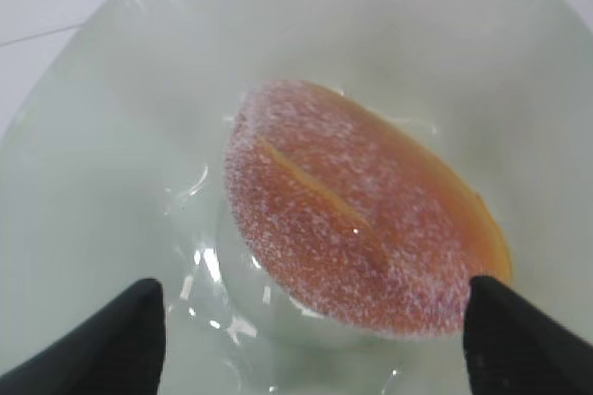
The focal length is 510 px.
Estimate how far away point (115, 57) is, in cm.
18.0
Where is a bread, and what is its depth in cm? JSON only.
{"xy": [353, 216], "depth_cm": 14.6}
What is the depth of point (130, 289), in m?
0.109
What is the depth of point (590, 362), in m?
0.082
